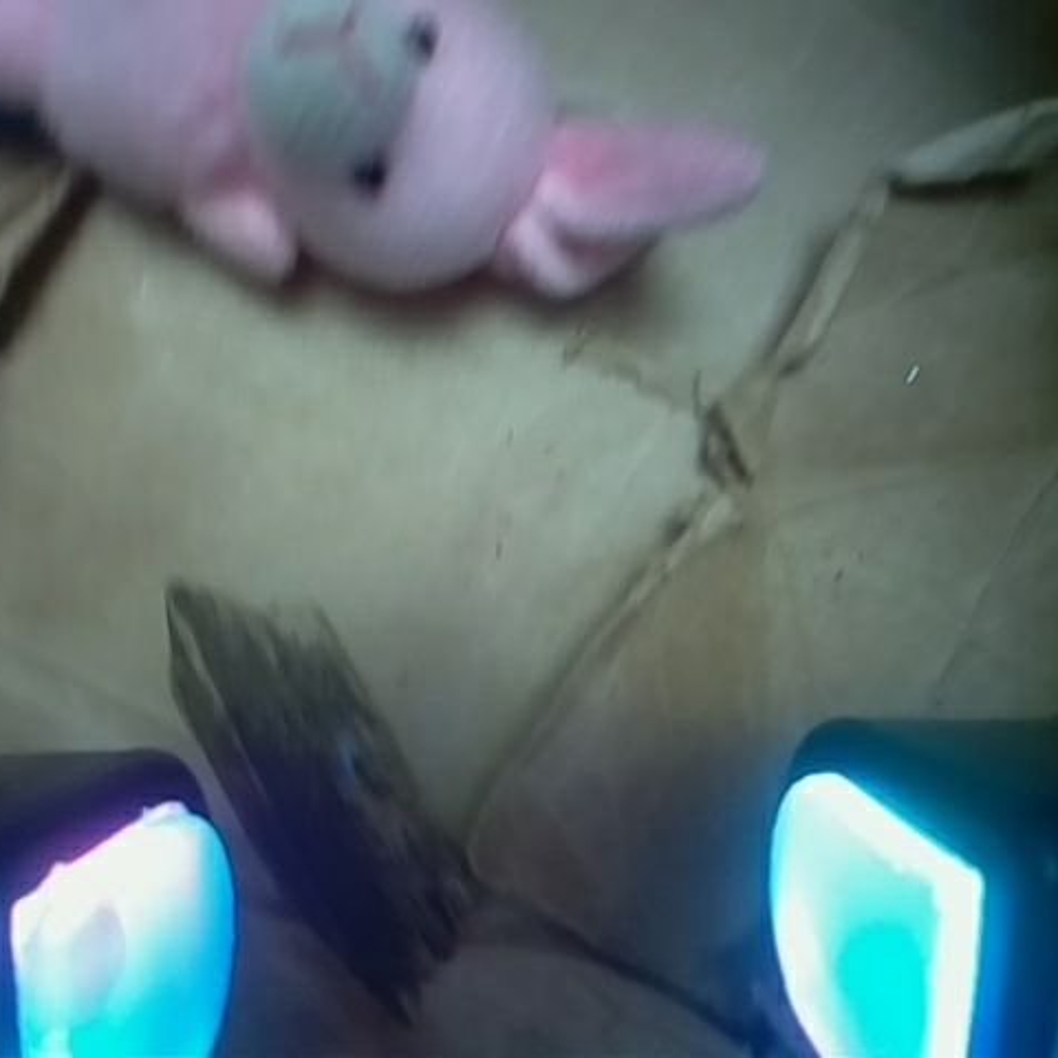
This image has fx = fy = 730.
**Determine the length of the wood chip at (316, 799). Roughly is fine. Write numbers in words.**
seventy-two millimetres

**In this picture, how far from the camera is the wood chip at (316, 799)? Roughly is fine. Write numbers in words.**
one hundred thirteen millimetres

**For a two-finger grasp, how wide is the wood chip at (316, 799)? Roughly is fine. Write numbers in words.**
twenty-seven millimetres

